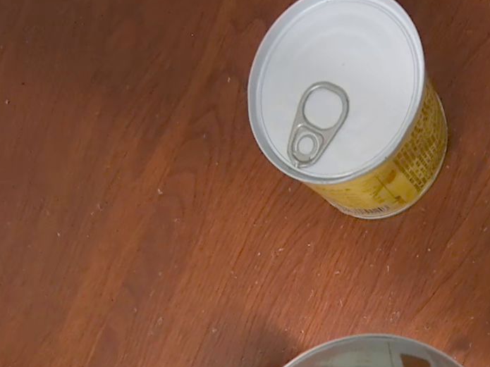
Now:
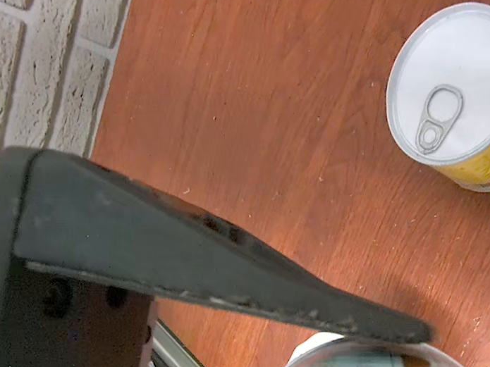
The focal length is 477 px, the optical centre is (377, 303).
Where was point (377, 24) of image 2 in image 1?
[234, 7]
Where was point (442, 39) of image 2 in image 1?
[321, 26]
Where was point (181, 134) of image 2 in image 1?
out of view
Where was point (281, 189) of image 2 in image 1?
[104, 201]
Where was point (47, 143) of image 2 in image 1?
out of view
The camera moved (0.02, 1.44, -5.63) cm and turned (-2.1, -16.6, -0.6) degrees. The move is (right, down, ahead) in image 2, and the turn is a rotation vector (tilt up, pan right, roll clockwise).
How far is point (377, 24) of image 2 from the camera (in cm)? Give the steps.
Same point in image 1: (234, 7)
Lens distortion: small, but non-square pixels can throw off triangulation
Depth ≈ 34.0 cm
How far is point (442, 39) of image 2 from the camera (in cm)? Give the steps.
Same point in image 1: (321, 26)
Lens distortion: small, but non-square pixels can throw off triangulation
Depth ≈ 24.3 cm
